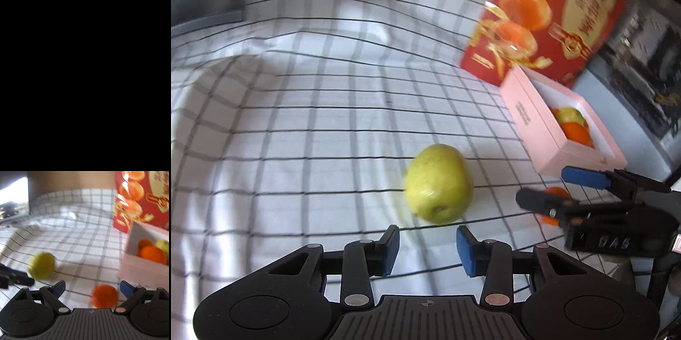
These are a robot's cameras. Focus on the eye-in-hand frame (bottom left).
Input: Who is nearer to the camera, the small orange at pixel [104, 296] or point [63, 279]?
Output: small orange at pixel [104, 296]
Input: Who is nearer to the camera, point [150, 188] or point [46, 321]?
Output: point [46, 321]
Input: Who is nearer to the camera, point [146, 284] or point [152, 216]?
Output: point [146, 284]
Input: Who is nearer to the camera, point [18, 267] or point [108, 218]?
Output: point [18, 267]
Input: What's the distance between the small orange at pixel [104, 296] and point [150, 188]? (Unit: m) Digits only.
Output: 0.332
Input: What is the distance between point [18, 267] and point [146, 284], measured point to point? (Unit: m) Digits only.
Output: 0.354
